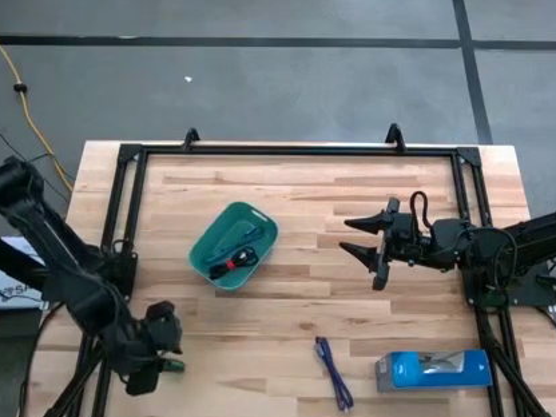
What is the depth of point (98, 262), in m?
0.879
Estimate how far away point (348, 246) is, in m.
0.800
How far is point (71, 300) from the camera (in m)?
0.702
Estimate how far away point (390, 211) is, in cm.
82.4
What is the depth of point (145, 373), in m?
0.778
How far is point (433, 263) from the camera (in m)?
0.779
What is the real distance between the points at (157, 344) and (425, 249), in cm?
52.1
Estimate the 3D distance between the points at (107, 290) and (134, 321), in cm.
9.4
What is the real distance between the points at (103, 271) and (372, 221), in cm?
56.8
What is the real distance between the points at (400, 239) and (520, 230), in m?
0.219
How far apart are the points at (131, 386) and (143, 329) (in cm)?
10.2
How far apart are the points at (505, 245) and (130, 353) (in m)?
0.671
